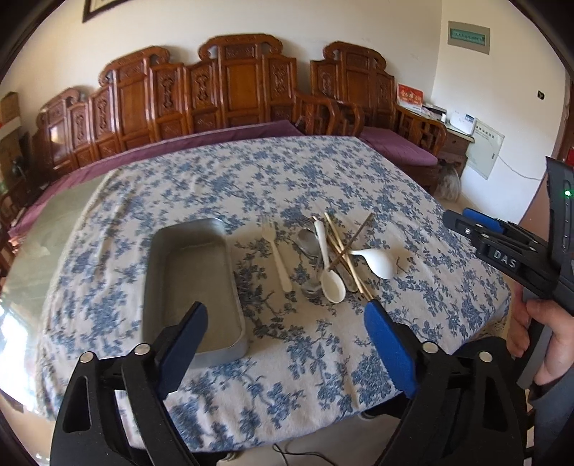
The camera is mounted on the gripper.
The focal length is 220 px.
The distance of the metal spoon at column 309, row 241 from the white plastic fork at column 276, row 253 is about 6 centimeters.
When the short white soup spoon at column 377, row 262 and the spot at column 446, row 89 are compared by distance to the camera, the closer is the short white soup spoon at column 377, row 262.
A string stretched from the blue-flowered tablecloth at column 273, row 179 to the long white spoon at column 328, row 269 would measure 29 centimeters.
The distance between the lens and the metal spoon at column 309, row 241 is 36 centimeters.
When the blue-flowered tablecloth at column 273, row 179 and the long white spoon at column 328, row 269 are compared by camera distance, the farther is the blue-flowered tablecloth.
